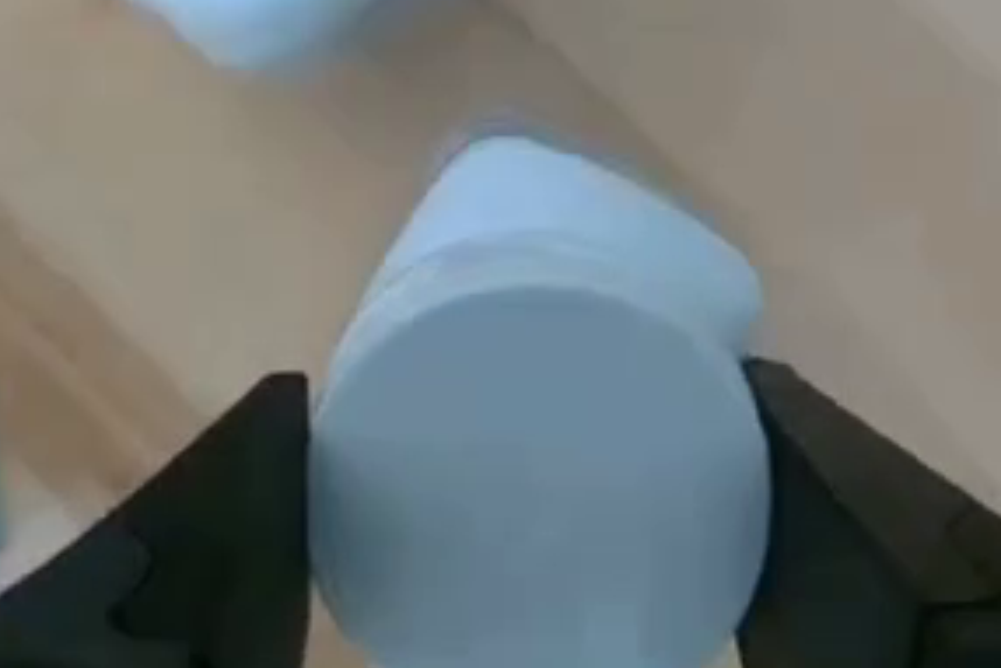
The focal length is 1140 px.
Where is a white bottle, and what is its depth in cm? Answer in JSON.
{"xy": [533, 508], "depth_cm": 8.9}
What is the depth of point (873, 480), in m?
0.080
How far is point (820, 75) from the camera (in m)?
0.181
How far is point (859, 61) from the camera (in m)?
0.179
